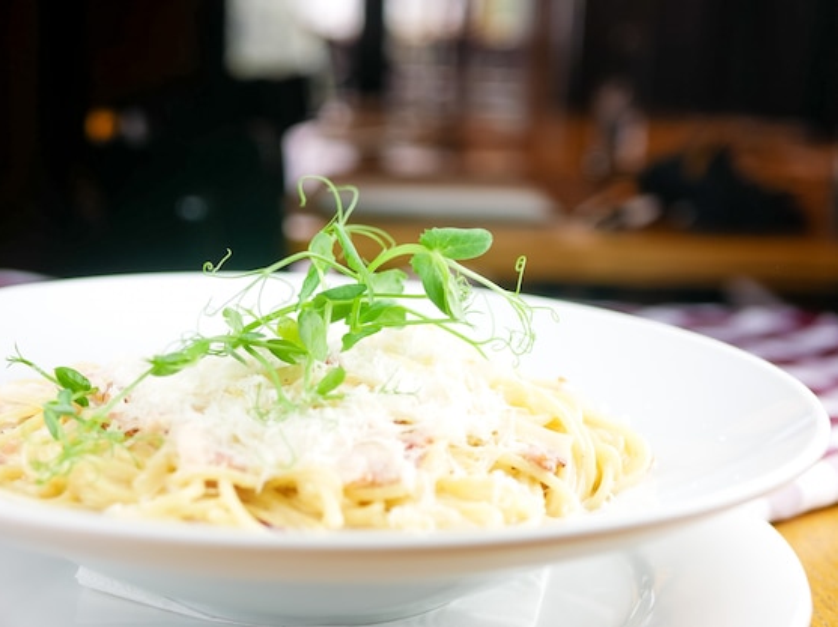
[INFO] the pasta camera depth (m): 0.40
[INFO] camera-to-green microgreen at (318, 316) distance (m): 0.43
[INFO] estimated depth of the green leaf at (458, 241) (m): 0.46
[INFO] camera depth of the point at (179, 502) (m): 0.39
